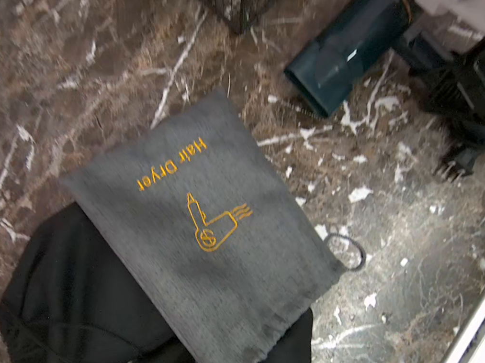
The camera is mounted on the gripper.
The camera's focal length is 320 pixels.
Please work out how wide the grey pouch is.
About 18.3 centimetres, judging by the image.
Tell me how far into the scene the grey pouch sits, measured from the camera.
34.9 centimetres from the camera.
